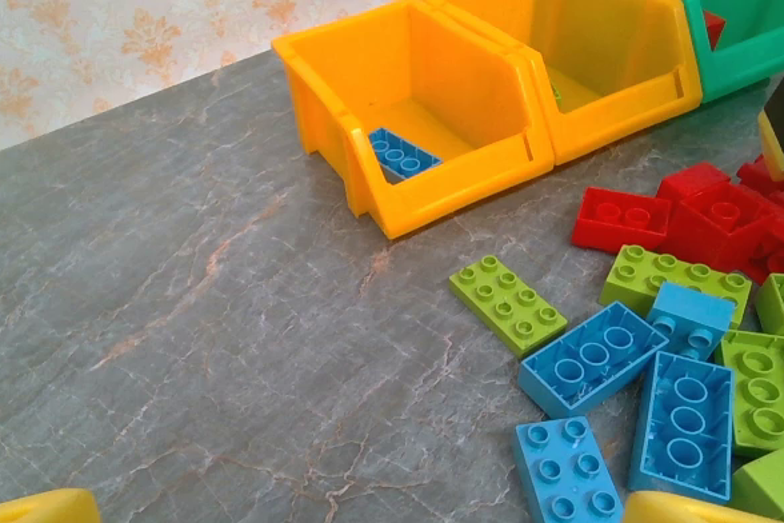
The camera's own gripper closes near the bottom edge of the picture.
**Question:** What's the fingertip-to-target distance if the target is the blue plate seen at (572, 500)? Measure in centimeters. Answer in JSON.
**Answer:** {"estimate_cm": 14.7}

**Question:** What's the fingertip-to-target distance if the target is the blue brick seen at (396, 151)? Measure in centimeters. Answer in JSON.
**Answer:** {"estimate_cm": 31.3}

